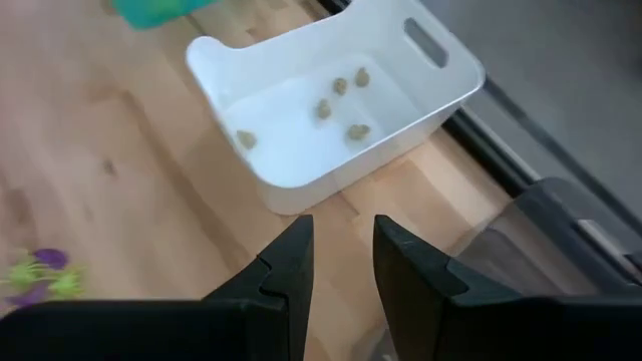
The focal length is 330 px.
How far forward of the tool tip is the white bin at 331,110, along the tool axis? 0.217m.
